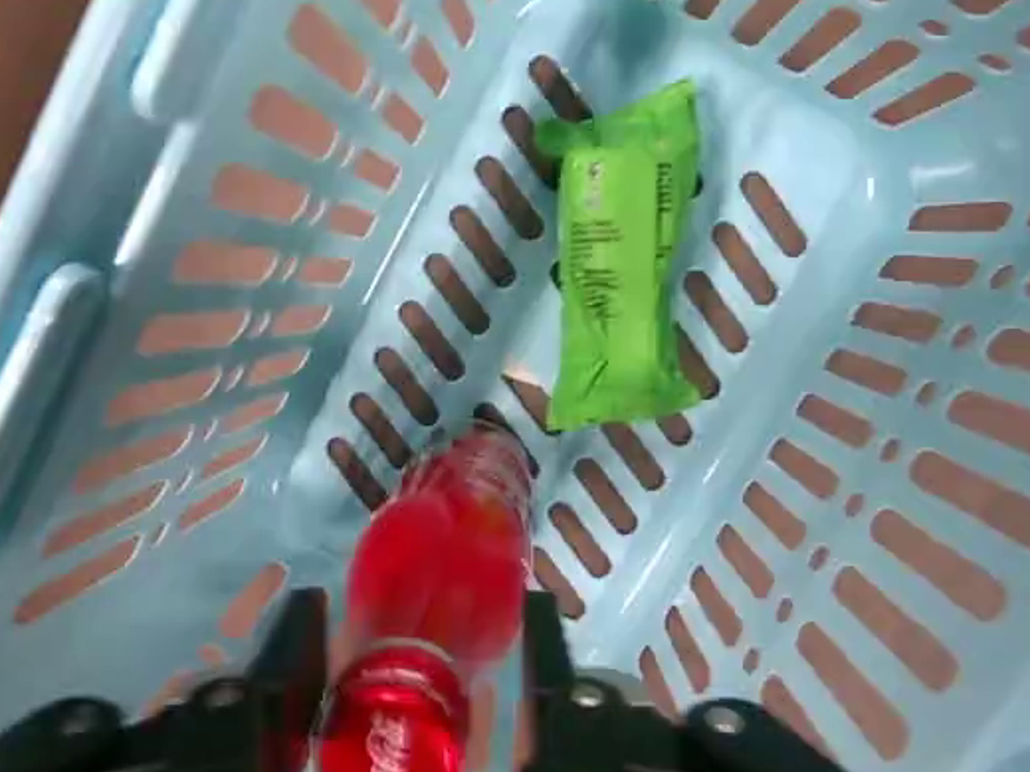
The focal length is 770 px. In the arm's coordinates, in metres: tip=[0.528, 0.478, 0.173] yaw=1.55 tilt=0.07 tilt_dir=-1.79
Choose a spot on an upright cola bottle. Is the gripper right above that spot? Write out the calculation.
Upright cola bottle: at (426, 579)
Going straight down, the gripper lands at: (426, 624)
Offset right in the picture ≈ -0.001 m
Offset up in the picture ≈ 0.005 m
Picture right, in the arm's axes = (cos(yaw), sin(yaw)) = (cos(1.55), sin(1.55)) = (0.021, 1.000)
Picture up, in the arm's axes = (-sin(yaw), cos(yaw)) = (-1.000, 0.021)
Move = offset right × picture right + offset up × picture up = -0.001 × (0.021, 1.000) + 0.005 × (-1.000, 0.021) = (-0.005, -0.001) m
New position = tip + move = (0.528, 0.478) + (-0.005, -0.001) = (0.523, 0.477) m
Distance to move = √((-0.005)² + (-0.001)²) = 0.005 m
Lined up (within 0.02 m)? 0.005 < 0.02, so yes
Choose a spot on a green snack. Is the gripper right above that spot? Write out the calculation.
Green snack: at (620, 284)
Going straight down, the gripper lands at: (426, 624)
Offset right in the picture ≈ 0.053 m
Offset up in the picture ≈ 0.067 m
Picture right, in the arm's axes = (cos(yaw), sin(yaw)) = (cos(1.55), sin(1.55)) = (0.021, 1.000)
Picture up, in the arm's axes = (-sin(yaw), cos(yaw)) = (-1.000, 0.021)
Move = offset right × picture right + offset up × picture up = 0.053 × (0.021, 1.000) + 0.067 × (-1.000, 0.021) = (-0.066, 0.054) m
New position = tip + move = (0.528, 0.478) + (-0.066, 0.054) = (0.462, 0.532) m
Distance to move = √((-0.066)² + 0.054²) = 0.085 m
Lined up (within 0.02 m)? 0.085 ≥ 0.02, so no
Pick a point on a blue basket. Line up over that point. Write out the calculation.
Blue basket: at (42, 394)
Going straight down, the gripper lands at: (426, 624)
Offset right in the picture ≈ -0.075 m
Offset up in the picture ≈ 0.047 m
Picture right, in the arm's axes = (cos(yaw), sin(yaw)) = (cos(1.55), sin(1.55)) = (0.021, 1.000)
Picture up, in the arm's axes = (-sin(yaw), cos(yaw)) = (-1.000, 0.021)
Move = offset right × picture right + offset up × picture up = -0.075 × (0.021, 1.000) + 0.047 × (-1.000, 0.021) = (-0.049, -0.074) m
New position = tip + move = (0.528, 0.478) + (-0.049, -0.074) = (0.479, 0.404) m
Distance to move = √((-0.049)² + (-0.074)²) = 0.089 m
Lined up to begin with (within 0.02 m)? 0.089 ≥ 0.02, so no
